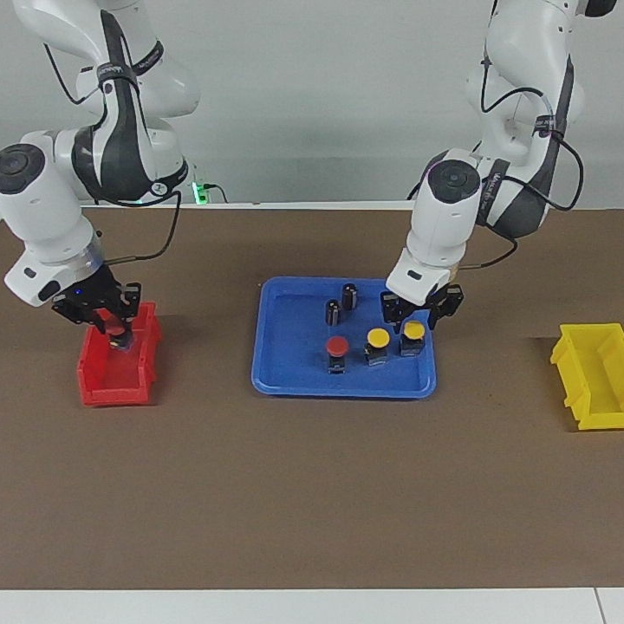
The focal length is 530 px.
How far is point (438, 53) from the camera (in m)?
1.60
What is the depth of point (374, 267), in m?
1.14
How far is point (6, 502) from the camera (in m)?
0.84
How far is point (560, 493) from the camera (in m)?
0.87
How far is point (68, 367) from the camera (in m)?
0.98
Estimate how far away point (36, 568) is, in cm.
79.0
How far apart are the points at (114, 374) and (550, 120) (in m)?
0.83
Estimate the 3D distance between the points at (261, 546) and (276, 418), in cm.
21.2
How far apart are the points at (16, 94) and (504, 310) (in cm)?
159.8
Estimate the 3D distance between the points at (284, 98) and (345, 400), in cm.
113.1
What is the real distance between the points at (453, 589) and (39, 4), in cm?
98.2
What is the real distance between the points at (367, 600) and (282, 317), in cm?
52.1
